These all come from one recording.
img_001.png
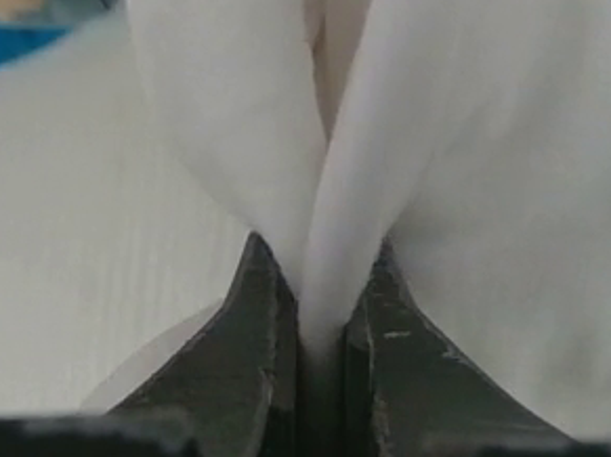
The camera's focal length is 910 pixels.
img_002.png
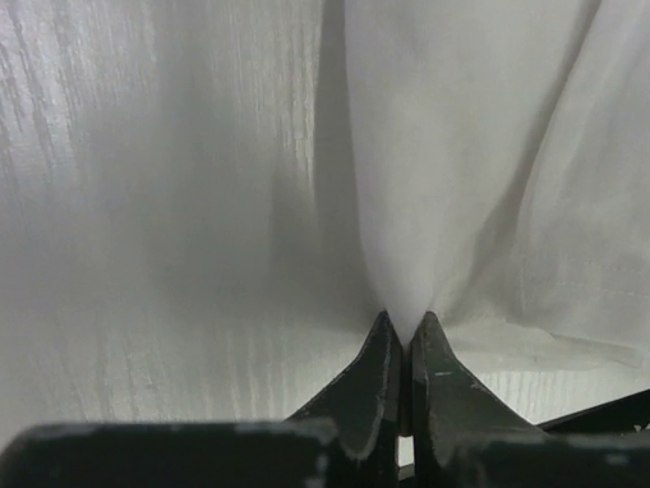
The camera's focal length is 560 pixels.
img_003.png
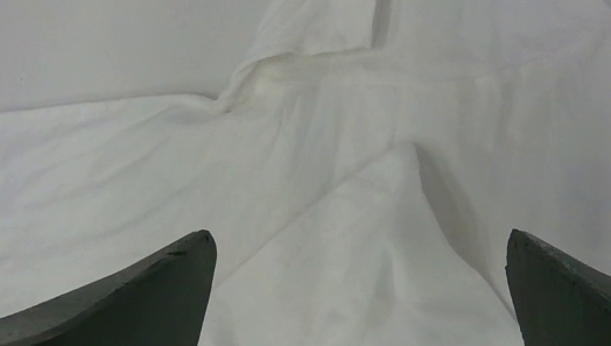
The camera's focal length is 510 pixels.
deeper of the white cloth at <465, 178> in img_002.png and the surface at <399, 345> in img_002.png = white cloth at <465, 178> in img_002.png
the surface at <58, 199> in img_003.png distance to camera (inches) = 13.2
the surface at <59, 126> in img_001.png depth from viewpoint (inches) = 10.3
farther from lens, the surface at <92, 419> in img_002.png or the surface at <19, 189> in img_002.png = surface at <92, 419> in img_002.png
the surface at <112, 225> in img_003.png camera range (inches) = 12.3
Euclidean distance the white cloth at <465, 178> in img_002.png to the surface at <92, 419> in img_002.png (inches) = 4.2
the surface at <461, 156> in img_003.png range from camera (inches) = 9.0
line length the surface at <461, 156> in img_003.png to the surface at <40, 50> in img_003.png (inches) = 11.6
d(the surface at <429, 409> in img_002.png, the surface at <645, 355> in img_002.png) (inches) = 5.5
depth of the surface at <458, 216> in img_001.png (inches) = 7.5
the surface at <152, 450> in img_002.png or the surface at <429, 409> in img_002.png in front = surface at <152, 450> in img_002.png
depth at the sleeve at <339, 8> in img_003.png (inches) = 10.5
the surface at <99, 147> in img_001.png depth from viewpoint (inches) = 10.2
